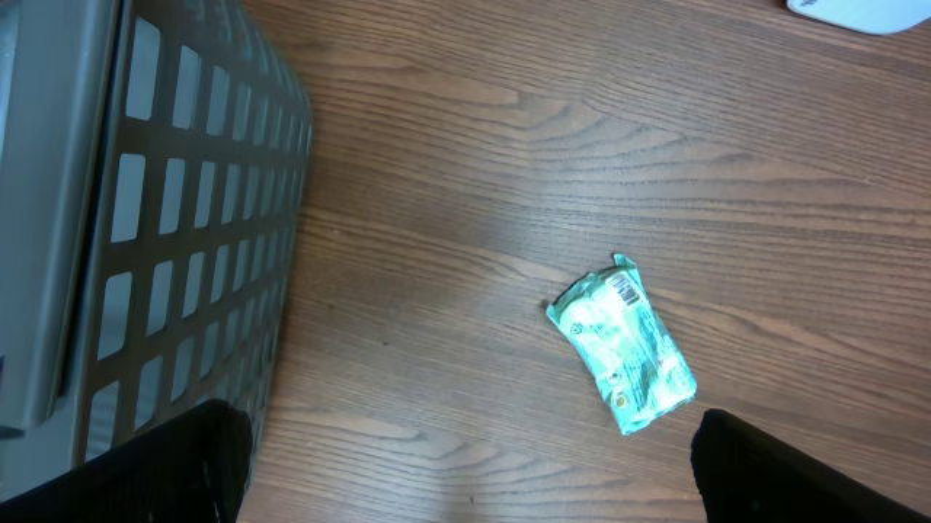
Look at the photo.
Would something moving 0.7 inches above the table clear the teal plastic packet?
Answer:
No.
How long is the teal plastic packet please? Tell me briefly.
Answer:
Looks like 4.6 inches.
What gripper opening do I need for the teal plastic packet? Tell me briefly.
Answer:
Approximately 2.5 inches.
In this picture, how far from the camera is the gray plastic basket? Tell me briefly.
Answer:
The camera is 6.5 inches from the gray plastic basket.
